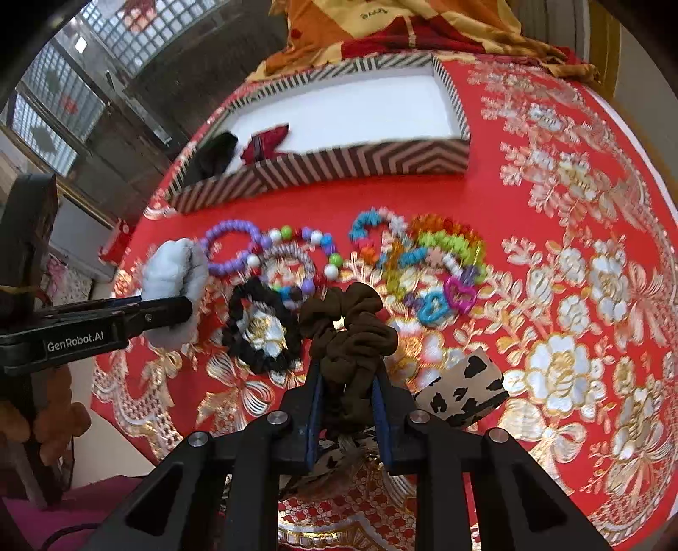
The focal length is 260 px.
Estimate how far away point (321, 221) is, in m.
0.20
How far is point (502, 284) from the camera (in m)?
0.14
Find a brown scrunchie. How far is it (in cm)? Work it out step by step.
Location: (349, 356)
Edges: (319, 365), (396, 347)
Span in the image = √((396 − 319)² + (365 − 347)²) = 79 px
Actual span ≈ 3.4 cm
Depth = focal length × actual span / span in the image = 260 × 3.4 / 79 = 11.2 cm
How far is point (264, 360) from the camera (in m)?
0.16
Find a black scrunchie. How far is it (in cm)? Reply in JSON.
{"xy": [253, 289], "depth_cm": 17.0}
